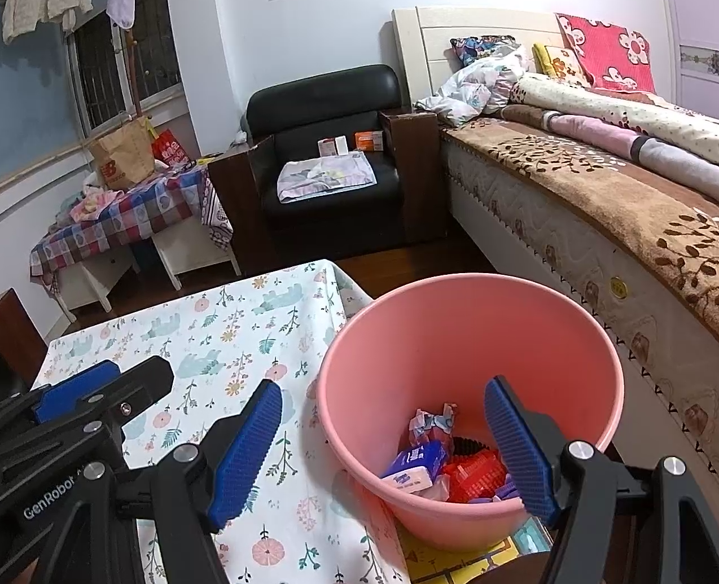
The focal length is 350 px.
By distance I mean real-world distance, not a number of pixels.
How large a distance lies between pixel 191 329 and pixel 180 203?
1121 millimetres

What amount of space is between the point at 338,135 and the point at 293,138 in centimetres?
22.2

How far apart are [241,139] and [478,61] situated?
1171mm

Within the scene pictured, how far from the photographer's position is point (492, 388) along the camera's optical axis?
0.106 metres

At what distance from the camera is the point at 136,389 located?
11.6cm

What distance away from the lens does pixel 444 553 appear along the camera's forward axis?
0.966 feet

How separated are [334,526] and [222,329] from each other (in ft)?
0.892

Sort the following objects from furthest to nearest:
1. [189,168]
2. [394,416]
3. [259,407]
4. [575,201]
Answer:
[189,168]
[575,201]
[394,416]
[259,407]

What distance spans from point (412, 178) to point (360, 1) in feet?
3.829

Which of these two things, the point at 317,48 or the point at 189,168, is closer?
the point at 189,168

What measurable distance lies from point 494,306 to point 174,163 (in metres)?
2.028

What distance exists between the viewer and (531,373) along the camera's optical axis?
0.300 meters

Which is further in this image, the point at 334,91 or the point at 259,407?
the point at 334,91

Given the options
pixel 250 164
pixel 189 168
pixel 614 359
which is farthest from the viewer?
pixel 189 168

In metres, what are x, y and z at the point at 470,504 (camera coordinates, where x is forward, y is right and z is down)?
(0.146, 0.055, 0.109)

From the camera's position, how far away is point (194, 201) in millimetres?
1282

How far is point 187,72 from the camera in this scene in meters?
1.461

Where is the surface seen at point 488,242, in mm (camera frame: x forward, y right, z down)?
(1045, 408, -157)

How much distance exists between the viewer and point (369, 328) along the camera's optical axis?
29.9 cm

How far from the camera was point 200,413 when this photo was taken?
0.284 meters

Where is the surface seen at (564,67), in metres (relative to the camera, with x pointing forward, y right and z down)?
(1.356, 1.086, -1.236)

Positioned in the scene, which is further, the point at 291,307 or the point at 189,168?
the point at 189,168

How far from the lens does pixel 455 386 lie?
0.367 m
